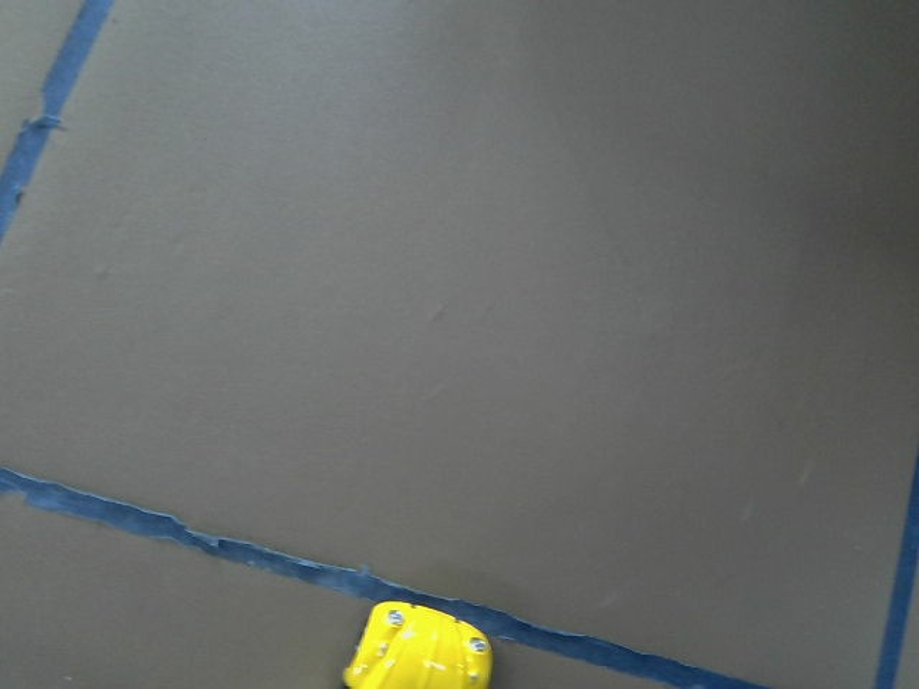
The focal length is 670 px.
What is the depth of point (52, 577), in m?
0.228
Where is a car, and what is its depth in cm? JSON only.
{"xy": [417, 646], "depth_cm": 22.5}
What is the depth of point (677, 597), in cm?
26.9
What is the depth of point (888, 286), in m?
0.308
